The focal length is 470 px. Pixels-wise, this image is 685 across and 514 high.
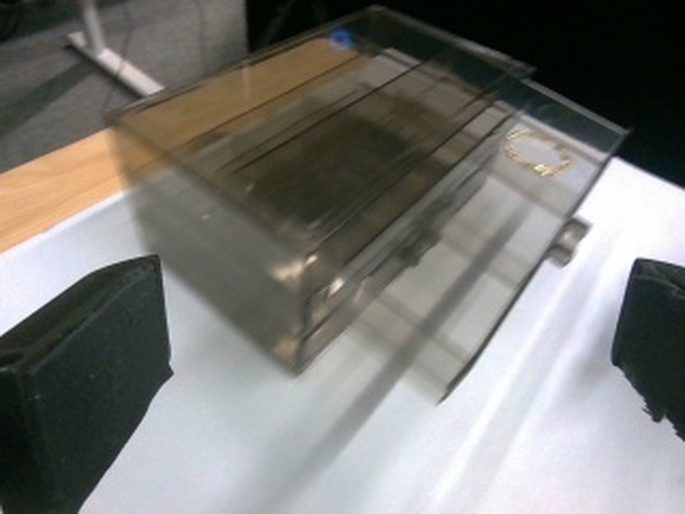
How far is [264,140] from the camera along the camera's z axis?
30.3 centimetres

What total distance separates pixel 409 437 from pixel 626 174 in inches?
13.57

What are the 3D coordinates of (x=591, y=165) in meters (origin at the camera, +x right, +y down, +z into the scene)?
(0.163, -0.059, 0.300)

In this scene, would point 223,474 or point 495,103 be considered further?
point 495,103

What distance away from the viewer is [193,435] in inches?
9.28

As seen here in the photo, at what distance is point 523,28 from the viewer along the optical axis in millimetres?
1172

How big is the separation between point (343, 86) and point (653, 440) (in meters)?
0.316

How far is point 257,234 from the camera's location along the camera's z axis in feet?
0.643

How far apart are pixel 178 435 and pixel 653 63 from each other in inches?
46.02

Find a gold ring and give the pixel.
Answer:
(538,150)

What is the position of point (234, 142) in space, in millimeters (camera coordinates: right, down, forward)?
(-68, -72, 295)

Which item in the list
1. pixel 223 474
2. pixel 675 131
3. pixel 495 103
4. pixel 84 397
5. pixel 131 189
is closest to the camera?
pixel 84 397

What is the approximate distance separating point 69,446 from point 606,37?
126.4 cm

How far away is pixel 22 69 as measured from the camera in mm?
1574

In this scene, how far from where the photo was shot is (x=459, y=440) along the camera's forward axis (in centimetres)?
25.0

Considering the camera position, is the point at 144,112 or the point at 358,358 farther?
the point at 358,358

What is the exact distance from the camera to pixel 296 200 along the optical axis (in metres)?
0.239

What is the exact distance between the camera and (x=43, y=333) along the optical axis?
0.065 metres

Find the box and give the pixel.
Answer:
(354, 204)
